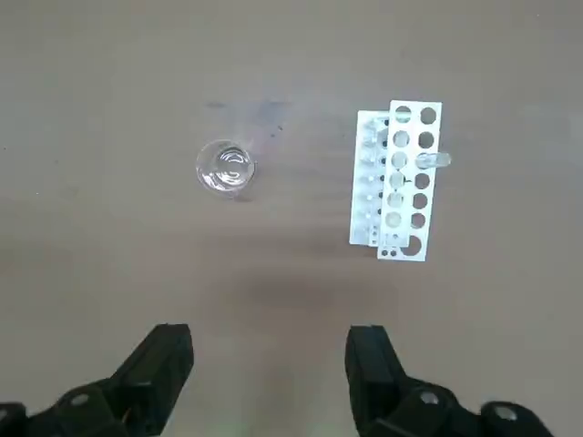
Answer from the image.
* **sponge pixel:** not in this picture
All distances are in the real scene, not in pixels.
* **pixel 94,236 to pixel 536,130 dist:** 75.9 centimeters
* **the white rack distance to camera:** 48.9 centimeters
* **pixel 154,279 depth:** 61.2 centimeters
